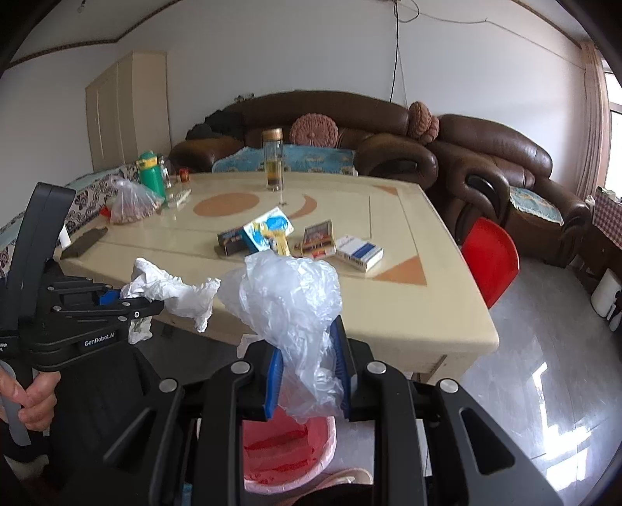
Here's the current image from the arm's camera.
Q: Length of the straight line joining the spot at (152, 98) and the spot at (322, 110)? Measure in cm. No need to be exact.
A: ~199 centimetres
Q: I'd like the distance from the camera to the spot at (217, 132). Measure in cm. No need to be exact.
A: ~161 centimetres
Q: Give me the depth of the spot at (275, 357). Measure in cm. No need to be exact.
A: ~9 centimetres
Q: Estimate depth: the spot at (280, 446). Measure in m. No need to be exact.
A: ~0.50 metres
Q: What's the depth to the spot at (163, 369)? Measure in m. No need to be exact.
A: ~0.69 metres
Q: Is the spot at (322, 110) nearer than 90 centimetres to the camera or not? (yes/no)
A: no
